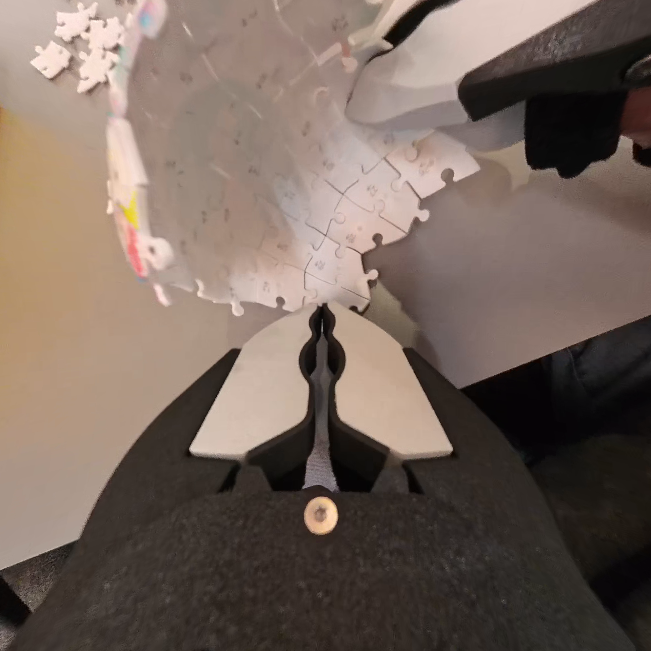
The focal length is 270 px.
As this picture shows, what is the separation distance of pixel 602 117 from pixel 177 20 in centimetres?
11.0

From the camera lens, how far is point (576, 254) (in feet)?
0.459

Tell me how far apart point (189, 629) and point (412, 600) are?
1.24 inches

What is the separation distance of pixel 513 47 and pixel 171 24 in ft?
0.260

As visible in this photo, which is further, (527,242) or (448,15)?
(527,242)

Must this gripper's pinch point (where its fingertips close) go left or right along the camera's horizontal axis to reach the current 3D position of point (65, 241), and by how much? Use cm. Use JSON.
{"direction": "left", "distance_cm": 18.4}

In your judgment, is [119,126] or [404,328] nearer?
[119,126]

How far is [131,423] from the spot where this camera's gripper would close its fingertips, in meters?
0.136

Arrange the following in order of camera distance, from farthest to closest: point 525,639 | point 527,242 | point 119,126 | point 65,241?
point 65,241, point 527,242, point 119,126, point 525,639

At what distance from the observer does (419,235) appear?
15.5cm

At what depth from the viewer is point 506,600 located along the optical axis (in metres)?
0.040

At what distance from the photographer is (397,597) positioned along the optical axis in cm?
4.0

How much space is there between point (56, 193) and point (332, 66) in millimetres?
227

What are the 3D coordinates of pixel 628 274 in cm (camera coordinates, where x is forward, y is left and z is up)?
(13.4, -14.9, 2.5)

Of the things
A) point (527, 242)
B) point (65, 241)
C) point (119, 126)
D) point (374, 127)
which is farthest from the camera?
point (65, 241)

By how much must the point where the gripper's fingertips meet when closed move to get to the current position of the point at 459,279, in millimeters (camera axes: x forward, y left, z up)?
(4, -73, 15)

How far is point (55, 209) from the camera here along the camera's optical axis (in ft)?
0.658

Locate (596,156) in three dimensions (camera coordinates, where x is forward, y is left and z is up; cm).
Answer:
(8.4, -8.3, 5.2)

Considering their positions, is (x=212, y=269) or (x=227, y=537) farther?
(x=212, y=269)

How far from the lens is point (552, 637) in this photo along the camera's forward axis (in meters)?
0.037

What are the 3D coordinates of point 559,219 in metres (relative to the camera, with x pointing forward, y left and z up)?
(0.144, -0.123, 0.056)

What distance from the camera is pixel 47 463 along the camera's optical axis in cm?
16.9

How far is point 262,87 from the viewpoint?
0.303 feet

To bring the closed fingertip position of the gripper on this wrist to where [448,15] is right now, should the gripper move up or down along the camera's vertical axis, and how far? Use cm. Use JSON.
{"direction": "up", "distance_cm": 7.7}

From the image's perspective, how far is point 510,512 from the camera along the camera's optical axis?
53mm

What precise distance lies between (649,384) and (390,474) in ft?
0.939

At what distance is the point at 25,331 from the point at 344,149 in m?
0.238
